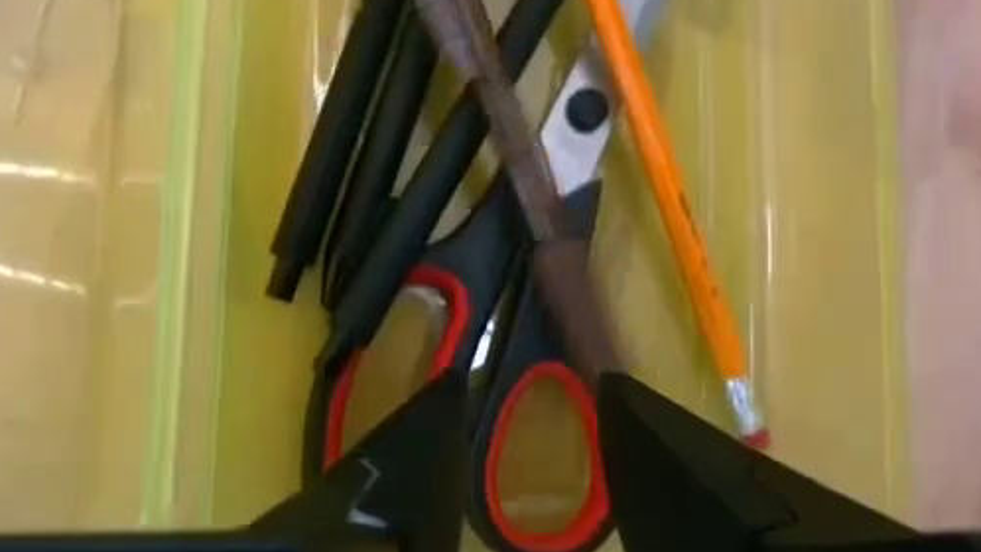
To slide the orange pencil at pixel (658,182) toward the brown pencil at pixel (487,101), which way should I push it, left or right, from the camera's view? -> Left
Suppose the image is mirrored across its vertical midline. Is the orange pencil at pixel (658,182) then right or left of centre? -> Left
